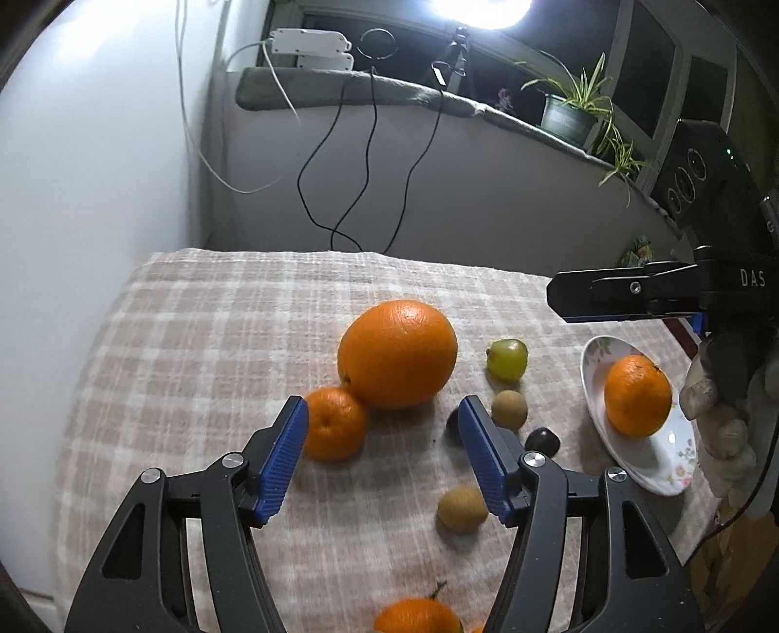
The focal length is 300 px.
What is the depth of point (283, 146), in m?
0.417
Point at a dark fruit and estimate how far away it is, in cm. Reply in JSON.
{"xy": [542, 440], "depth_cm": 16.8}
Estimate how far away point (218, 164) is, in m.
0.421
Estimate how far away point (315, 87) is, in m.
0.360
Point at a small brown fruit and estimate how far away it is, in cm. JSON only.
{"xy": [461, 508], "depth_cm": 12.9}
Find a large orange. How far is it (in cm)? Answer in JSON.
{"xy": [398, 352], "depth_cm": 15.5}
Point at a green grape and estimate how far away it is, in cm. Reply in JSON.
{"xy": [507, 357], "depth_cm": 20.9}
